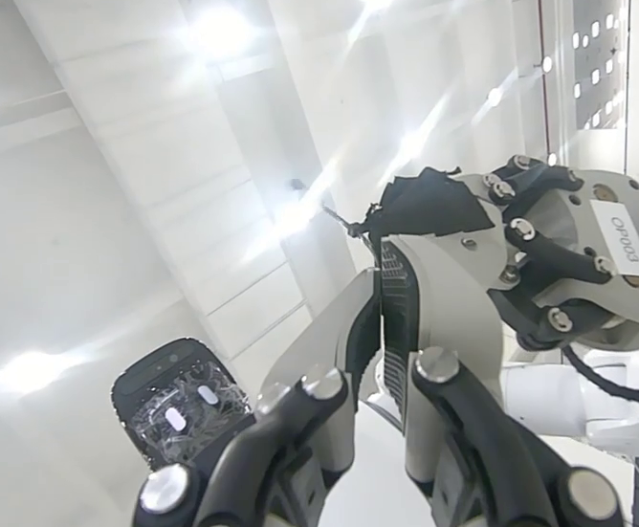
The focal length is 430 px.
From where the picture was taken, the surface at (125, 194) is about 5.26 metres away.
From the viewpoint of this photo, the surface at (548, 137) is 7.40 metres away.
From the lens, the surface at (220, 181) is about 5.66 metres away.
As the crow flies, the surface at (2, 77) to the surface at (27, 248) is 1.67 metres.
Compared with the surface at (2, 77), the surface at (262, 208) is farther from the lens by 1.28 metres.
